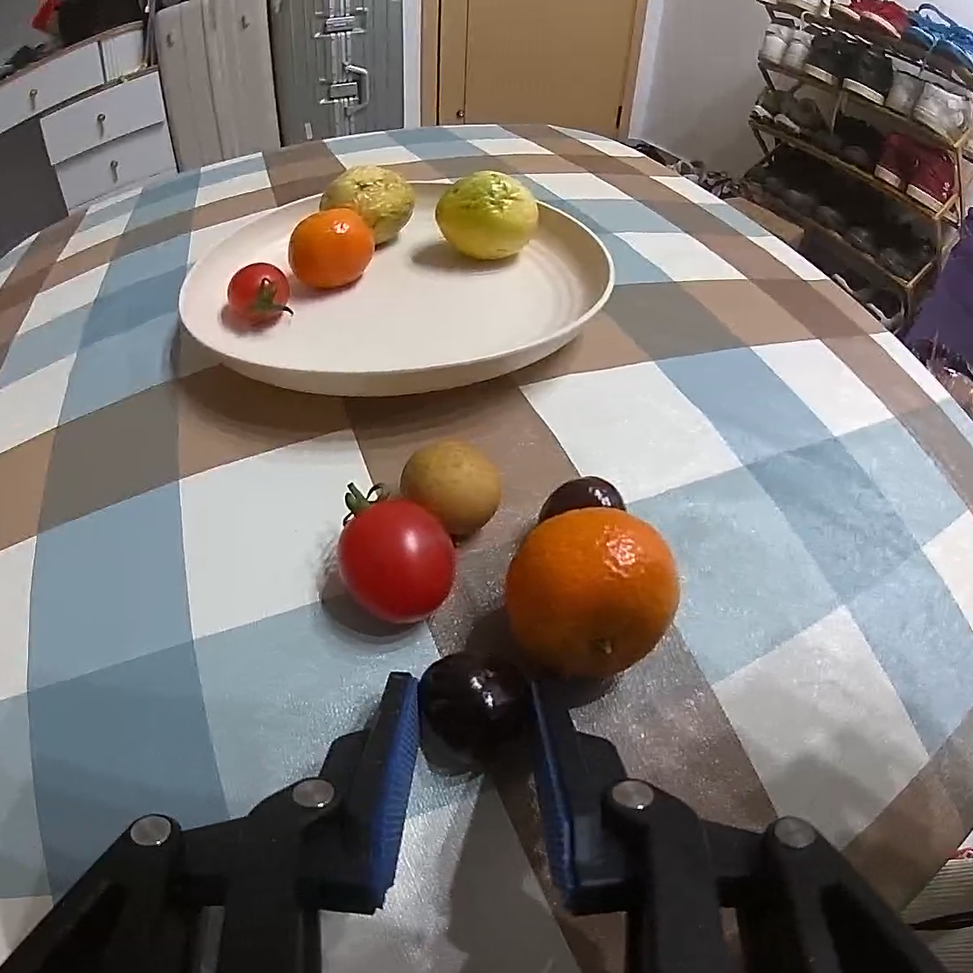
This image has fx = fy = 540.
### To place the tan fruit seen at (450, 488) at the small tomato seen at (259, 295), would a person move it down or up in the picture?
Up

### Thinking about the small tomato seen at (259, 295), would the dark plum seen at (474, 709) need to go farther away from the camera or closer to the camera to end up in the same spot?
Farther

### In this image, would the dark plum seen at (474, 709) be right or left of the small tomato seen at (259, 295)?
Right

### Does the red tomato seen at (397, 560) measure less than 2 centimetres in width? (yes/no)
No

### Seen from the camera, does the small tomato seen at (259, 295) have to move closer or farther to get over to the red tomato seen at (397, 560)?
Closer

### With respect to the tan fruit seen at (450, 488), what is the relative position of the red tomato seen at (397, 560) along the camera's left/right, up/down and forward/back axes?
Left by 1.3 centimetres, down by 2.0 centimetres, back by 1.7 centimetres

